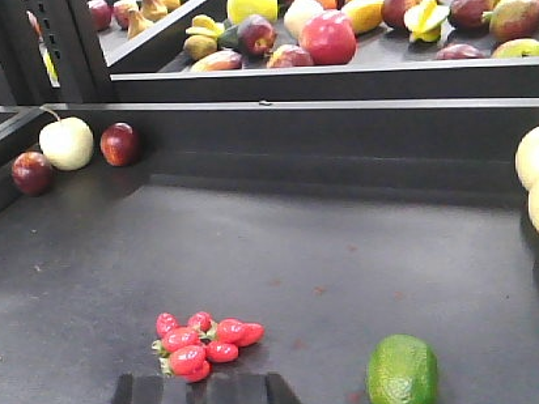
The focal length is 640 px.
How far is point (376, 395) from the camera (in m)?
0.464
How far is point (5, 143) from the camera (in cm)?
100.8
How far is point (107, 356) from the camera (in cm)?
62.2
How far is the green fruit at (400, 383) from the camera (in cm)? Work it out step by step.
Physical size ~ 4.8 cm
Endpoints: (366, 383), (437, 383)
Size in the image = 437 - 366 = 71 px
Distance = focal length * physical size / size in the image = 640 * 4.8 / 71 = 43.3 cm
